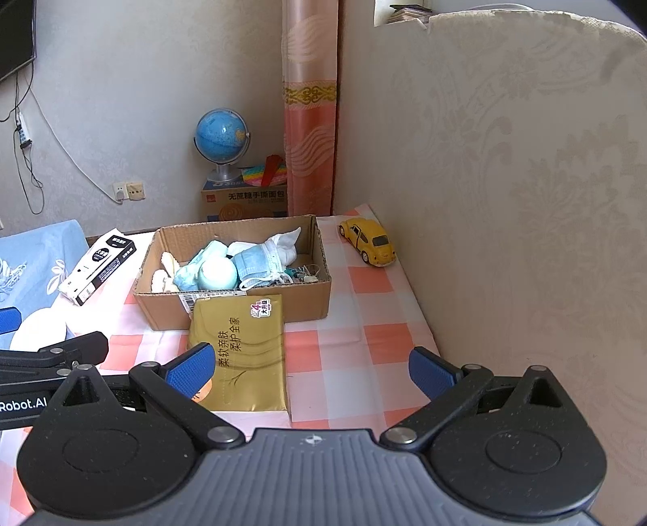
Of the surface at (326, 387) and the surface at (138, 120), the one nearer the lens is the surface at (326, 387).
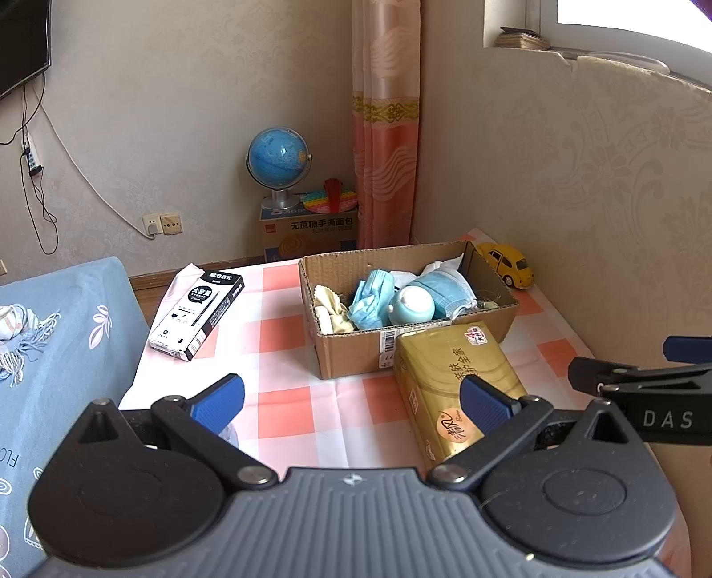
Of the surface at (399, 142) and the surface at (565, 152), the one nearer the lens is the surface at (565, 152).
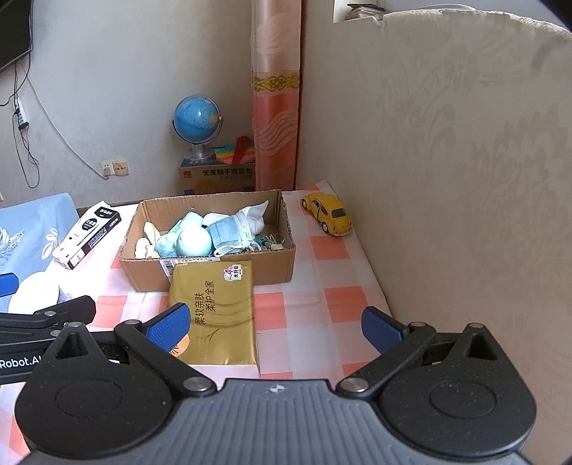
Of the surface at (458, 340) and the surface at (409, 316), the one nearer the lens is the surface at (458, 340).
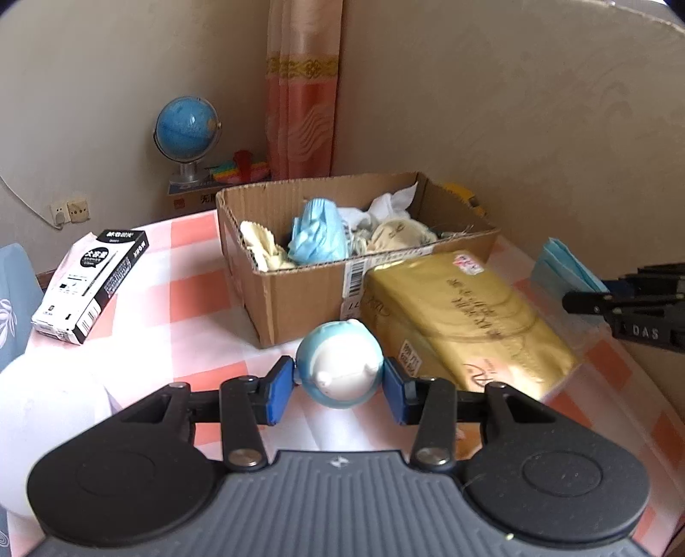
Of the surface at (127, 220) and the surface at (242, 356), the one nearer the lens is the surface at (242, 356).
